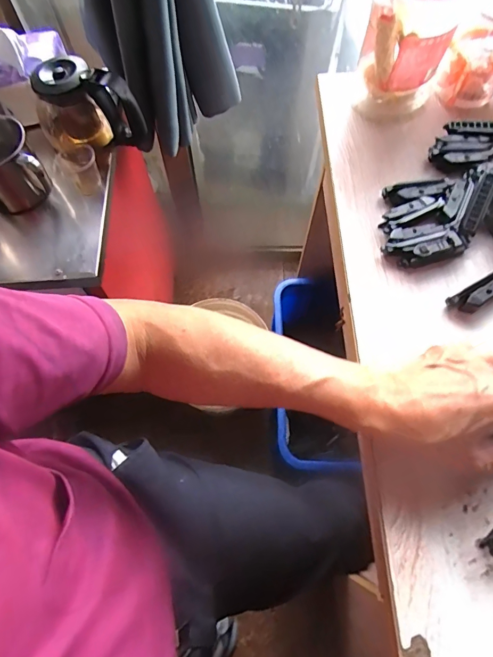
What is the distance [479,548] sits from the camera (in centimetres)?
34.8

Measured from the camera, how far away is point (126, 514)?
40.2 cm

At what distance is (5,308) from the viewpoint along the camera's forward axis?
25.9 cm

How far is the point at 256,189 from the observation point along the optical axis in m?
1.414

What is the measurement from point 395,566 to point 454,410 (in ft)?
0.447

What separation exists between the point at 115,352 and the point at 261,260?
1061 mm

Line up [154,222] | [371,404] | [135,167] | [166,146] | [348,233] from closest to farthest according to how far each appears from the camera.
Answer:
[371,404], [348,233], [166,146], [135,167], [154,222]

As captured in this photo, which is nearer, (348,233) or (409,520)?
(409,520)

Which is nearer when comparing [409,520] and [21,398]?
[21,398]

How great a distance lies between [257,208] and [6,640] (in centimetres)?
142.3

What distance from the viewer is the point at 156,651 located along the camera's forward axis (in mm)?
341

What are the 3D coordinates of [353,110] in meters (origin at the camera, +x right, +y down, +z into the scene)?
(0.144, -0.299, 0.535)

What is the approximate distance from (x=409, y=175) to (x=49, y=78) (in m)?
0.485

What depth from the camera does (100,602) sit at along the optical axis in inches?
11.86

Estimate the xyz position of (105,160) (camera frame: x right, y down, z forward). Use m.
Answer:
(-0.206, -0.245, 0.559)

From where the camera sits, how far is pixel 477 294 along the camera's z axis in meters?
0.414

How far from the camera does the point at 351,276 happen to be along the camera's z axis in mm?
436

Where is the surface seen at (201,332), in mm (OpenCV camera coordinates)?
(-40, 2, 349)

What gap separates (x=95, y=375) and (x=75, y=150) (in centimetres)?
40.2

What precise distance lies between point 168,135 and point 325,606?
1.061m

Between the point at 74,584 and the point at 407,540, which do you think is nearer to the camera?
the point at 74,584

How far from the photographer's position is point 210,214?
1.501m

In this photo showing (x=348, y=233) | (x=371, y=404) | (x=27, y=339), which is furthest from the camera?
(x=348, y=233)
